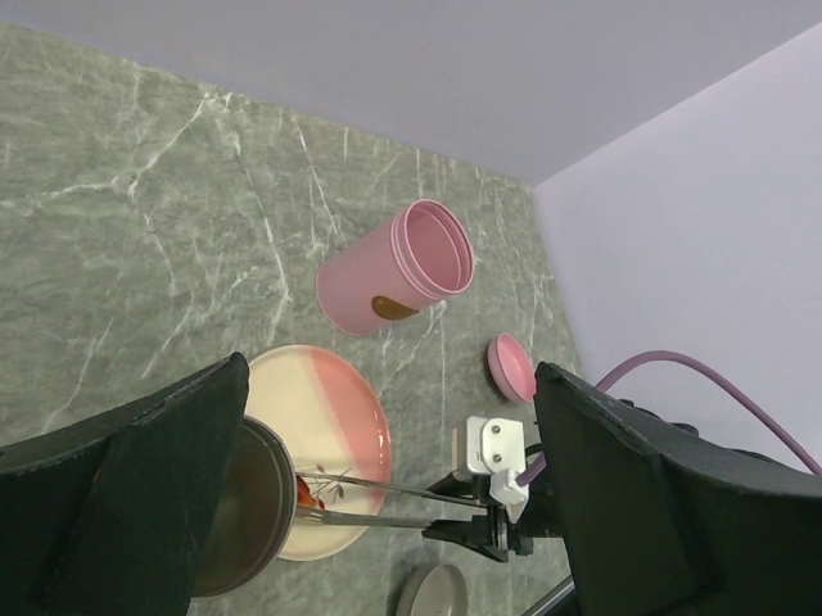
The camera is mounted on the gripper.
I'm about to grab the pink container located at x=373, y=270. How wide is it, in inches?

That'd be about 4.0 in.

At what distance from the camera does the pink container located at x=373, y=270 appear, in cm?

52.5 cm from the camera.

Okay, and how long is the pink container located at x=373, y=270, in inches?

My estimate is 7.4 in.

